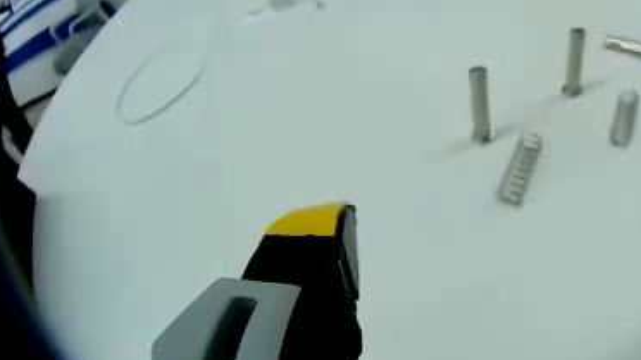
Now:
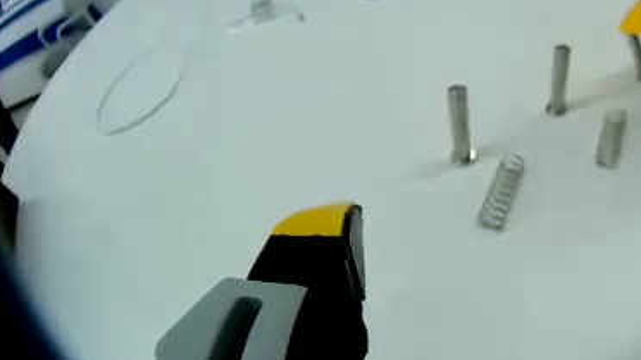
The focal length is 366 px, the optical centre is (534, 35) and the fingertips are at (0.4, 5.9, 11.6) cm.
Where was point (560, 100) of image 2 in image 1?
[576, 81]
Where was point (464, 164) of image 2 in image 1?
[484, 143]
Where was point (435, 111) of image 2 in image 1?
[456, 92]
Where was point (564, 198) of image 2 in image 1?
[578, 177]
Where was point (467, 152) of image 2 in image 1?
[487, 131]
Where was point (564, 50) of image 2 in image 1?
[579, 33]
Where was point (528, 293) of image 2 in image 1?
[543, 267]
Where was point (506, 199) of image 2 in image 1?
[524, 176]
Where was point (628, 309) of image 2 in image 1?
[638, 284]
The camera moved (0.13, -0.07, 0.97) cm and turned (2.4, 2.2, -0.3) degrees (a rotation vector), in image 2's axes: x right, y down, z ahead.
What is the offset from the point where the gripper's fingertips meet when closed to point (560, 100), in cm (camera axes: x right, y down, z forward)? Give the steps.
In image 1: (576, 81)
Lens distortion: small
With the camera's turn undone = (576, 81) rotated by (-2.4, -2.2, 0.3) degrees = (562, 97)
Shift in y = 97 - 100 = -3 px, too small to triangulate
Estimated depth ≈ 27.9 cm
Right of the camera ≈ 2.1 cm
Down from the camera ≈ 5.1 cm
From the fingertips = (right, down, depth) - fingertips = (2.1, 5.1, 27.9) - (0.4, 5.9, 11.6) = (1.7, -0.8, 16.3) cm
Between the fingers? no
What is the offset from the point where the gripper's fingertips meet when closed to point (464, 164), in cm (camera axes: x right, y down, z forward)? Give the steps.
In image 1: (484, 143)
Lens distortion: small
With the camera's turn undone = (484, 143) rotated by (-2.4, -2.2, 0.3) degrees = (468, 160)
Shift in x = 468 - 464 = 4 px, too small to triangulate
Estimated depth ≈ 23.0 cm
Right of the camera ≈ -4.6 cm
Down from the camera ≈ 8.6 cm
From the fingertips = (right, down, depth) - fingertips = (-4.6, 8.6, 23.0) - (0.4, 5.9, 11.6) = (-5.0, 2.7, 11.4) cm
Between the fingers? no
